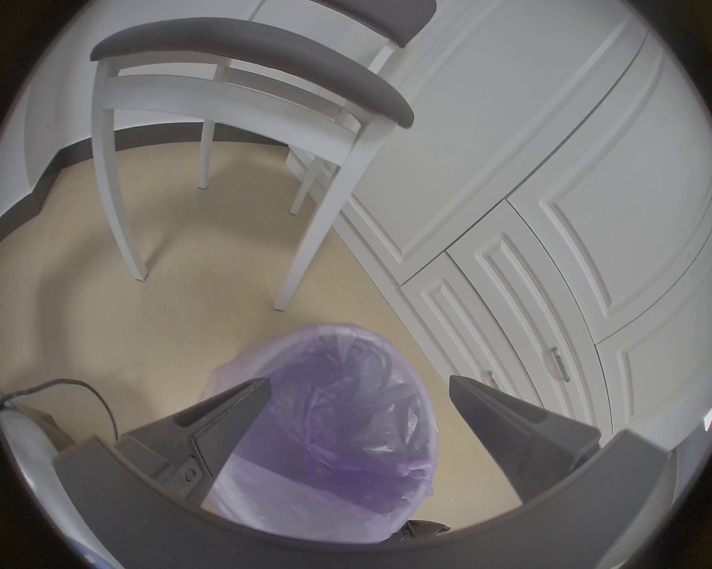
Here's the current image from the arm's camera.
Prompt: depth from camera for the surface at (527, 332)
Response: about 0.349 meters

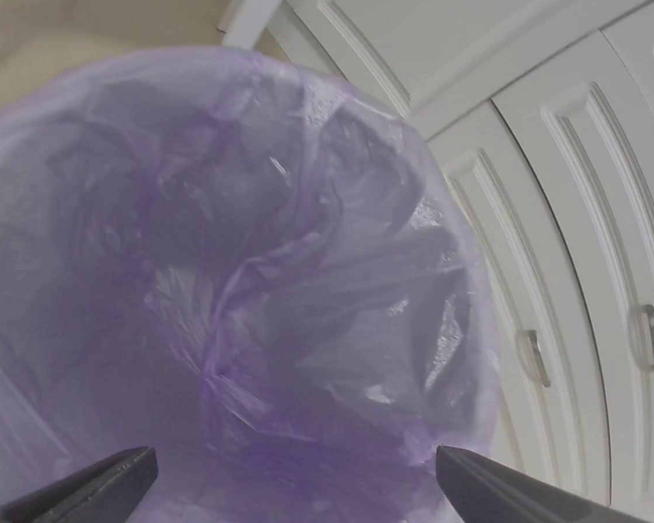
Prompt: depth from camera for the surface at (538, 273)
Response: about 0.418 meters

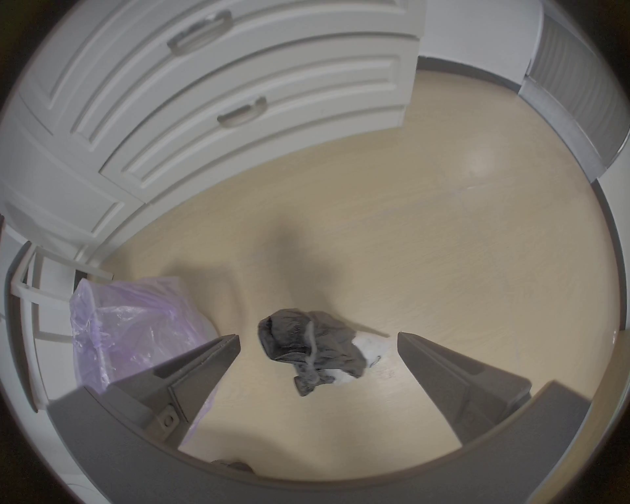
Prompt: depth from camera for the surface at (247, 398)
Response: about 0.256 meters

